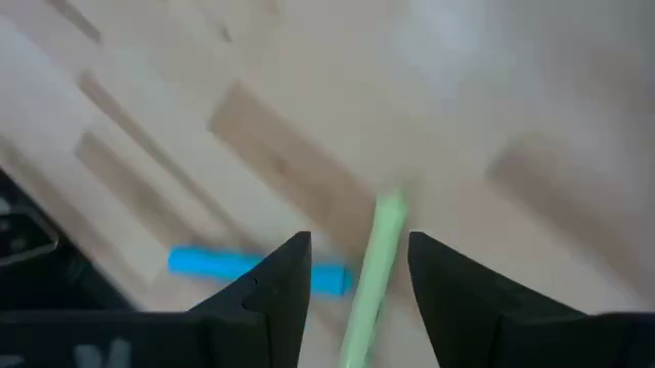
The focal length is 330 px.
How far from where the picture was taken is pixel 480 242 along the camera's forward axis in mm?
193

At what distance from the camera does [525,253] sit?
187 millimetres

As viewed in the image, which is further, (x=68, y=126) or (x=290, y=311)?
(x=68, y=126)

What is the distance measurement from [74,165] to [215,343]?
29.3 cm

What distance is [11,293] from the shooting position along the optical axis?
0.23 metres

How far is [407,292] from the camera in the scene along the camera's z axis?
0.671ft

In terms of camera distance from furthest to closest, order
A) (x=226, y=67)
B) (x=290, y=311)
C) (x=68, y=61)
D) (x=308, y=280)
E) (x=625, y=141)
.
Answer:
(x=68, y=61), (x=226, y=67), (x=625, y=141), (x=308, y=280), (x=290, y=311)

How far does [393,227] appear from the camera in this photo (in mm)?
190

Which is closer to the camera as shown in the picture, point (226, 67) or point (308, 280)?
point (308, 280)

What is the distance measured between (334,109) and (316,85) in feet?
0.06

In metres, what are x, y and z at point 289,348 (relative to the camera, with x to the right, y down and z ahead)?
(-0.009, 0.037, 0.074)

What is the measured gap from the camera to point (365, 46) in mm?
200

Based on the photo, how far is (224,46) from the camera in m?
0.22

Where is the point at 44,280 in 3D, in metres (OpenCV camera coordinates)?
(-0.211, 0.070, 0.242)

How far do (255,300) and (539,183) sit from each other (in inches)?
7.04

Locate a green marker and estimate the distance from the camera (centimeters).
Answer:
(370, 268), 19.4 centimeters

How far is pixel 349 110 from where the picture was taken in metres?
0.20

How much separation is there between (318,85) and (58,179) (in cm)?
22.6
